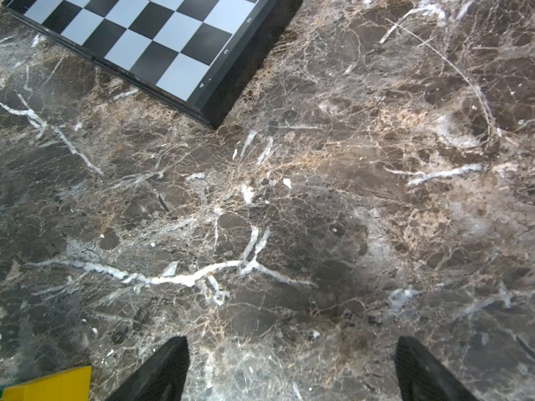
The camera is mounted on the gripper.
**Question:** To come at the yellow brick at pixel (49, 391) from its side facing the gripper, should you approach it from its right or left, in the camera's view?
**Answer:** right

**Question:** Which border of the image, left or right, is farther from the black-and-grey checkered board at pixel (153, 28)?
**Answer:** right

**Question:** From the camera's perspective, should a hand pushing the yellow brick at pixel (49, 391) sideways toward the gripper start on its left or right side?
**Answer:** left

